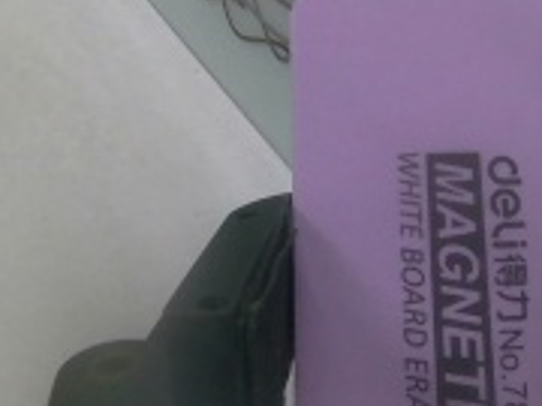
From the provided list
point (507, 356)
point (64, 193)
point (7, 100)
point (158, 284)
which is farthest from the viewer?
point (7, 100)

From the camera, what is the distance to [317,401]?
8.0 centimetres

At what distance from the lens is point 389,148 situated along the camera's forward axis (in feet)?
0.276

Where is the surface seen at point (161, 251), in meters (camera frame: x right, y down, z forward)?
(-0.032, 0.015, 0.207)

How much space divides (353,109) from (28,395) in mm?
143

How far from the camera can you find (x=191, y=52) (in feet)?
0.826

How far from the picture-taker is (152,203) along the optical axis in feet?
0.714

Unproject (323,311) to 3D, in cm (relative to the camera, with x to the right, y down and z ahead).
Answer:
(0.7, 1.4, 8.2)

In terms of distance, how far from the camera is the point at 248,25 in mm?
212

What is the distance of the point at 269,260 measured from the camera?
0.259 feet

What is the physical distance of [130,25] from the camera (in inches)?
10.50

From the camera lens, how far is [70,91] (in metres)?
0.252

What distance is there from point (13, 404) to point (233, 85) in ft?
0.384

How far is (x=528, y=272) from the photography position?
7.8 centimetres

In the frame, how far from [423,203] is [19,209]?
17.4 centimetres

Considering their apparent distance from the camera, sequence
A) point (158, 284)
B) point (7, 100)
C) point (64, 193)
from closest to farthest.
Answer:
point (158, 284), point (64, 193), point (7, 100)

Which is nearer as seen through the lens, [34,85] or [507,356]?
[507,356]

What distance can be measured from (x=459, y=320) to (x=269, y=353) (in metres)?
0.023

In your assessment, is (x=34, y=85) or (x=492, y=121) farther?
(x=34, y=85)

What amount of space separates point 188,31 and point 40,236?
0.089 m

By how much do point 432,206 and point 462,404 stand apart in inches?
0.97

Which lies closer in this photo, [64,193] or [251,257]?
[251,257]

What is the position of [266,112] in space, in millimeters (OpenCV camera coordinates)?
(-1, -29, 217)
